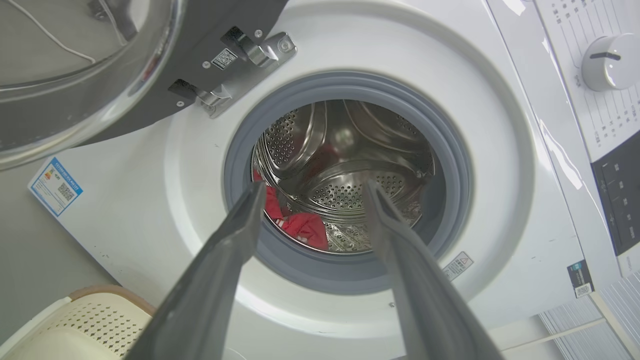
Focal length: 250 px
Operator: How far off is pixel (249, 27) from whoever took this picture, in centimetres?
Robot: 22.2 centimetres
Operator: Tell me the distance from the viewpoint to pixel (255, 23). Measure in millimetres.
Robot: 221 millimetres
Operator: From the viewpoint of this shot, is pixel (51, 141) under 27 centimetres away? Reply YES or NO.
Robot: YES
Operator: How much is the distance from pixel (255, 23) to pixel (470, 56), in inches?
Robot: 8.7 inches
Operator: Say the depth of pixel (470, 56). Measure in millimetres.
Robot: 255 millimetres
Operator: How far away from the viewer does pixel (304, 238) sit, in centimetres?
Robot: 55.7 centimetres
